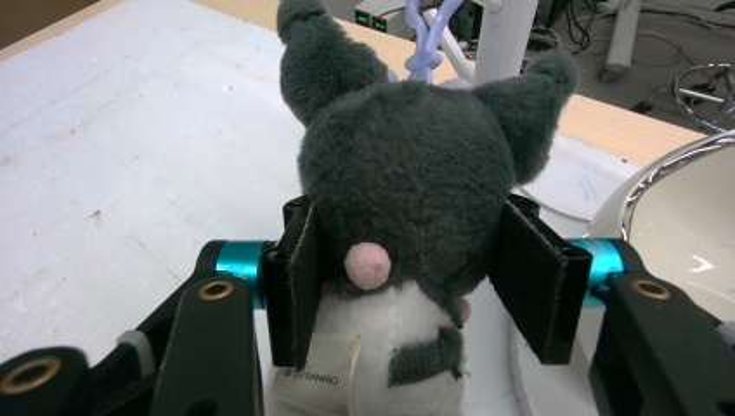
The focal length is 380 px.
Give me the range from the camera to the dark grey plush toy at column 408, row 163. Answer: Roughly 0.081 m from the viewpoint.
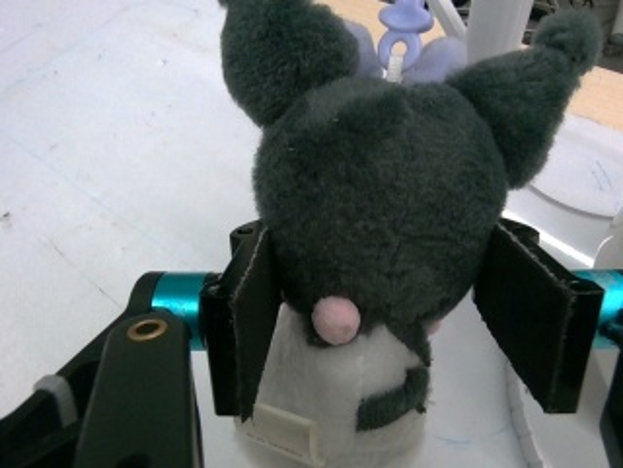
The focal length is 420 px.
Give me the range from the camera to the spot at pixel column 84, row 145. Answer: Roughly 0.290 m from the viewpoint.
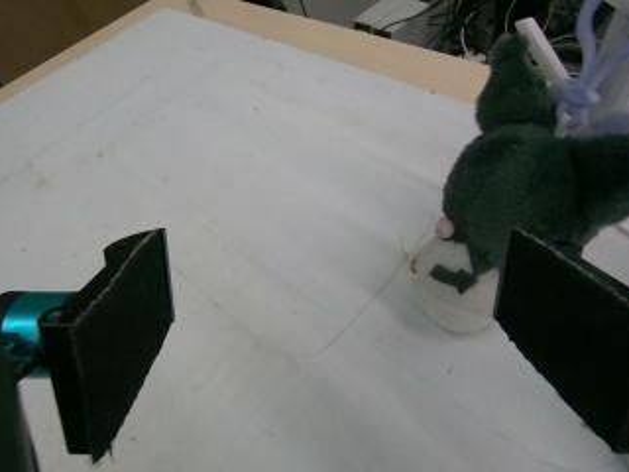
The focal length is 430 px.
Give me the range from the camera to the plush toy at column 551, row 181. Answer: Roughly 0.163 m from the viewpoint.
